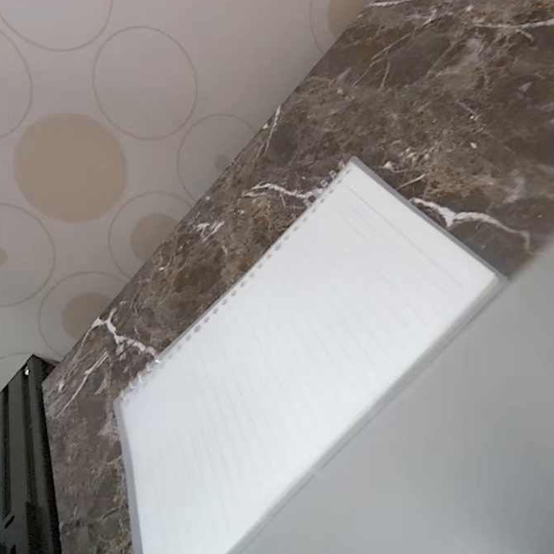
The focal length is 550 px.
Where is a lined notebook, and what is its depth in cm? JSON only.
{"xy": [363, 285], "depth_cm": 34.7}
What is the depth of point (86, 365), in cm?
52.5
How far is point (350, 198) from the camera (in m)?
0.40
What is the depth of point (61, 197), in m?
0.57
